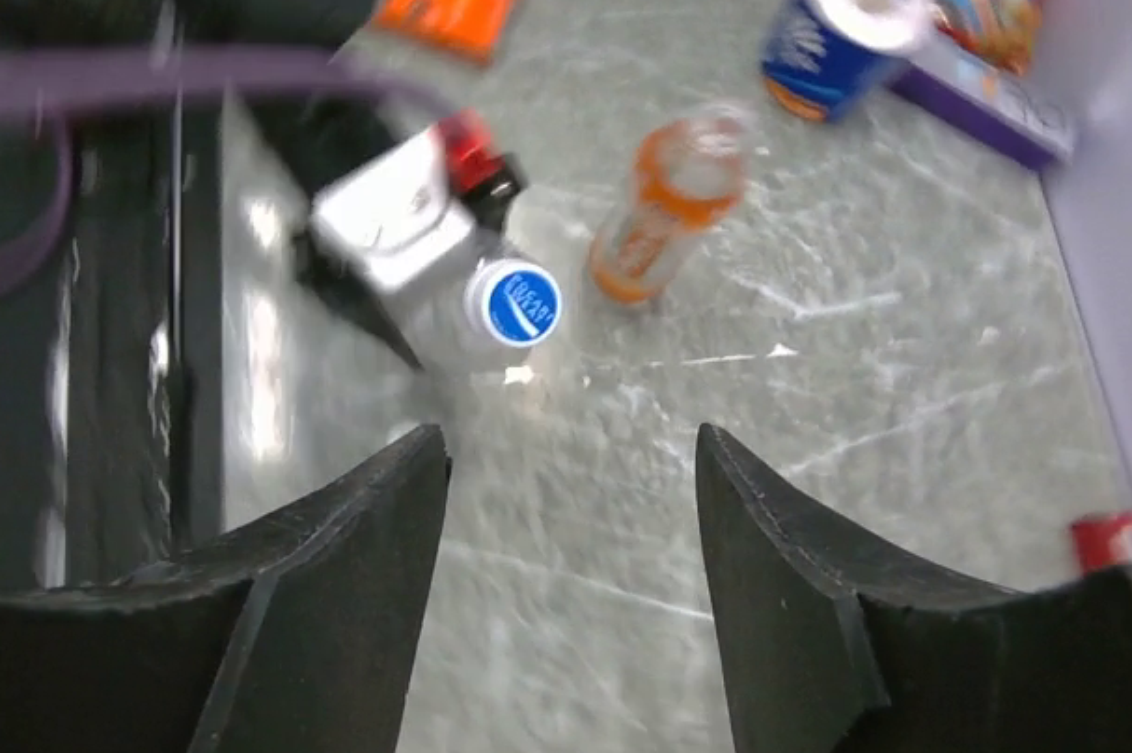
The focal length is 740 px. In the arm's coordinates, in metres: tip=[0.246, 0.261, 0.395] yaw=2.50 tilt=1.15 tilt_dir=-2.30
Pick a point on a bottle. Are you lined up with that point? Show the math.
Bottle: at (689, 164)
Where the gripper would land if lowered vertically: (485, 517)
Offset right in the image ≈ 0.092 m
Offset up in the image ≈ 0.179 m
Image right, in the arm's axes = (cos(yaw), sin(yaw)) = (cos(2.50), sin(2.50)) = (-0.801, 0.598)
Image up, in the arm's axes = (-sin(yaw), cos(yaw)) = (-0.598, -0.801)
Move = offset right · image right + offset up · image up = 0.092 · (-0.801, 0.598) + 0.179 · (-0.598, -0.801) = (-0.181, -0.088) m
New position = tip + move = (0.246, 0.261) + (-0.181, -0.088) = (0.065, 0.173) m
Length of the move = √((-0.181)² + (-0.088)²) = 0.201 m
Lined up (within 0.02 m)? 0.201 ≥ 0.02, so no
